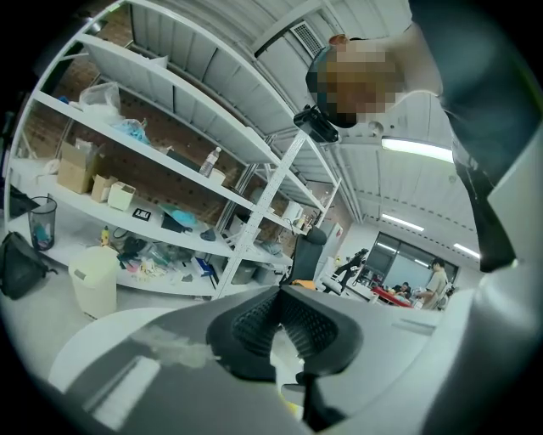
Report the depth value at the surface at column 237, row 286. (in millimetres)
Looks like 1192 millimetres.
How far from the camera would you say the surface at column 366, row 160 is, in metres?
About 1.953 metres from the camera.
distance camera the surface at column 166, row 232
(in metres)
0.667 metres.
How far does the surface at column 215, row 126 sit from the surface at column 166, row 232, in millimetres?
Roughly 845 millimetres.
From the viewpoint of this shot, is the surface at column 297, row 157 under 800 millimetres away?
nope
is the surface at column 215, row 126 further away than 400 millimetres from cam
yep
